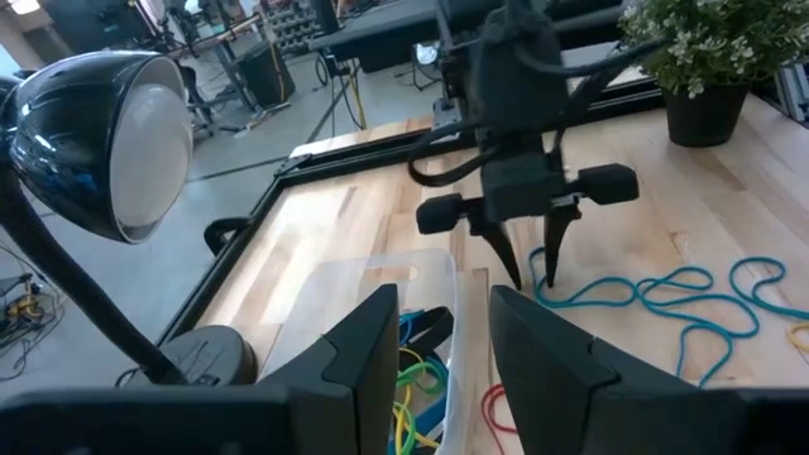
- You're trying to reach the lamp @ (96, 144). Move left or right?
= left
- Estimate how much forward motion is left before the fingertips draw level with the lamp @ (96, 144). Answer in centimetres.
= 12.9
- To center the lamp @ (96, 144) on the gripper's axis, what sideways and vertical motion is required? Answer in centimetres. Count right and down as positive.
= [-18.2, -2.4]
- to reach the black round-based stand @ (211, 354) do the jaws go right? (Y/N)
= N.
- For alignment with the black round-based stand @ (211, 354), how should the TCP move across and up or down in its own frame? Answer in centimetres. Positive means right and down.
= [-20.6, 19.8]
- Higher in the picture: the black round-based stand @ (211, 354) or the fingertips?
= The fingertips.
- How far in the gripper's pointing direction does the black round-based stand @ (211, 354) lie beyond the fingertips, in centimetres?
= 24.1
